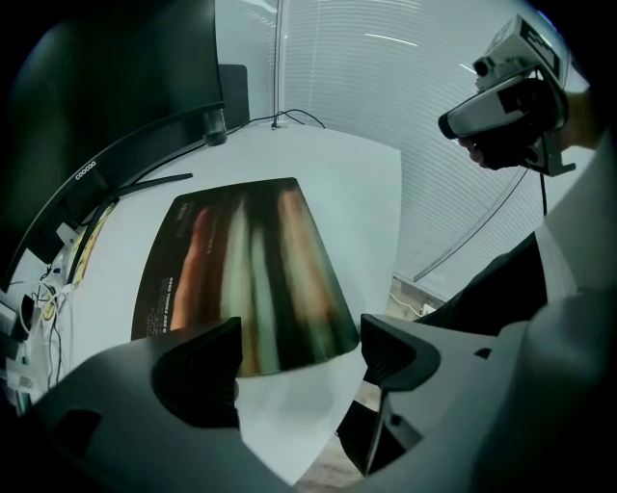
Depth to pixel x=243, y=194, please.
It's roughly 19.1 cm from the lens.

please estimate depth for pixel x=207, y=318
The depth is 9.6 cm.

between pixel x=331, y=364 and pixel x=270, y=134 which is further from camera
That's pixel x=270, y=134.

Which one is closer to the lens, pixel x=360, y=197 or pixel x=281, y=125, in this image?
Pixel x=360, y=197 is in front.

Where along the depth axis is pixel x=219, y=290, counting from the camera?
It's roughly 11.1 cm from the lens.

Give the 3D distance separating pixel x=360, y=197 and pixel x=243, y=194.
My estimate is 17.3 cm.

